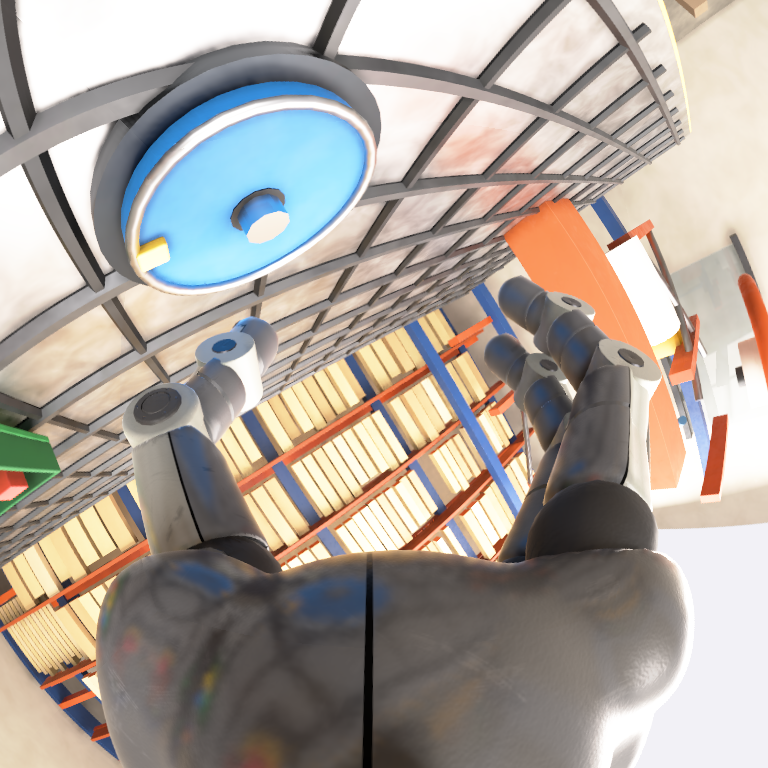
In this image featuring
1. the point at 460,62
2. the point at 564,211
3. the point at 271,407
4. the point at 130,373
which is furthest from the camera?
the point at 271,407

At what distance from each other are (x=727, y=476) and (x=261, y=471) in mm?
4068

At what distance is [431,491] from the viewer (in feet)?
9.691

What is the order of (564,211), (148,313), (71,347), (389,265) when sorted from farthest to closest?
1. (564,211)
2. (389,265)
3. (148,313)
4. (71,347)

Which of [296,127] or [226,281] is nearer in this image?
[296,127]

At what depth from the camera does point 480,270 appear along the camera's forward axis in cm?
107.8

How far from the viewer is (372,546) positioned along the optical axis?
2.513 m

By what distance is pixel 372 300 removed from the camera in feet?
2.230

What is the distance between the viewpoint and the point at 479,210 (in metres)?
0.493

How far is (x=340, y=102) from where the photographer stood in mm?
123

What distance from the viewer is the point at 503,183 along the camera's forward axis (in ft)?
1.266

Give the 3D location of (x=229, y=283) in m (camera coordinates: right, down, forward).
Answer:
(-0.115, -0.075, 0.226)

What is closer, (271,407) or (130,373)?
(130,373)

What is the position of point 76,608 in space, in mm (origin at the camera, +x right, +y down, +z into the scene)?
(-2375, 1734, 1379)

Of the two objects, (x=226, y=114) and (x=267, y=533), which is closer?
(x=226, y=114)

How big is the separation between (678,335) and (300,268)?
2036 millimetres

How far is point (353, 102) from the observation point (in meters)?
0.140

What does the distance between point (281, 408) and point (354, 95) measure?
2522 millimetres

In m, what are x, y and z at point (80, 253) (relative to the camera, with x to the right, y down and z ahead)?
(-0.169, -0.072, 0.122)

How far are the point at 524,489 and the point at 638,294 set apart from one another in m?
2.709

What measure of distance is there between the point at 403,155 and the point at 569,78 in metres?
0.199

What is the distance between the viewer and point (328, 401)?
106.43 inches

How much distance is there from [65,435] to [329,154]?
46.1 centimetres
